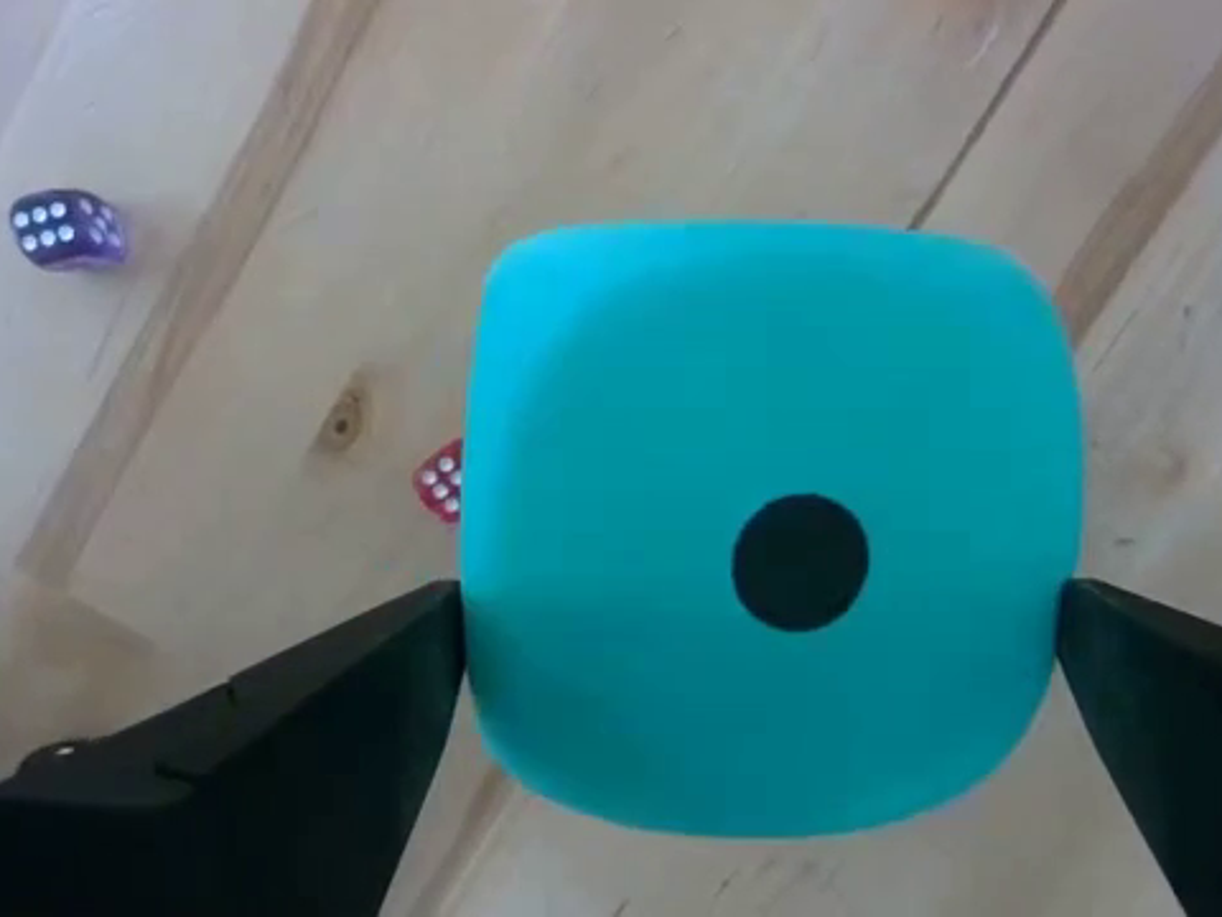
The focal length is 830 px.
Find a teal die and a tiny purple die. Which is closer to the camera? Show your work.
Teal die: at (772, 526), depth ≈ 10.2 cm
Tiny purple die: at (64, 220), depth ≈ 16.1 cm
Depths: 10.2 < 16.1
Closer to the camera: teal die
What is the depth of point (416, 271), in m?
0.176
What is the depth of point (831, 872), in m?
0.194
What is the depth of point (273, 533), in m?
0.183
